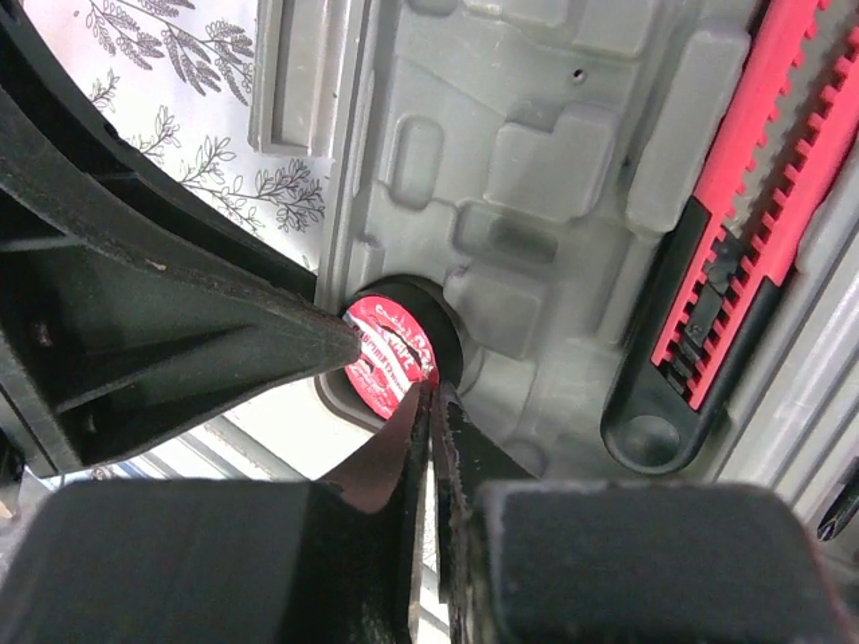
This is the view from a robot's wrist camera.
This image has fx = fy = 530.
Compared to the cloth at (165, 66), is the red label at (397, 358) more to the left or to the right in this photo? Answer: right
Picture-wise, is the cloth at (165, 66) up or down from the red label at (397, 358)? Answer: up
